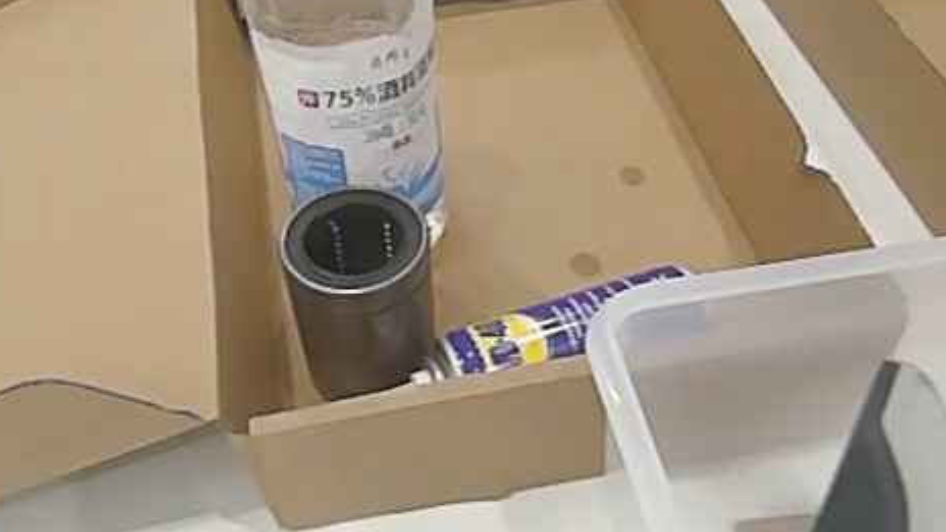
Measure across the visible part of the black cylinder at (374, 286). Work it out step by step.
Actual size ~ 4.7 cm
Edge pixels: (291, 304), (429, 275)
Size in the image = sqrt((429 - 291)**2 + (304 - 275)**2) = 141 px
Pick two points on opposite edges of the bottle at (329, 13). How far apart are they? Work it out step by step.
Actual size ~ 6.2 cm
Edge pixels: (246, 18), (431, 7)
Size in the image = sqrt((431 - 246)**2 + (18 - 7)**2) = 185 px
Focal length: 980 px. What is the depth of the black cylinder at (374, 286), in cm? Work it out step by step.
Distance = focal length * actual size / size in the image = 980 * 4.7 / 141 = 32.7 cm
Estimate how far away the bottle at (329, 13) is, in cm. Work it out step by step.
Distance = focal length * actual size / size in the image = 980 * 6.2 / 185 = 32.8 cm
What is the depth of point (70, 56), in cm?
44.7
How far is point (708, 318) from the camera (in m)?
0.275
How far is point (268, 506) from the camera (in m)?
0.328
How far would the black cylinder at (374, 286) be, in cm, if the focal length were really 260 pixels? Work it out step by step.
Distance = focal length * actual size / size in the image = 260 * 4.7 / 141 = 8.7 cm
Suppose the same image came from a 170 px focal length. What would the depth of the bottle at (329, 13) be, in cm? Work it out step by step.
Distance = focal length * actual size / size in the image = 170 * 6.2 / 185 = 5.7 cm
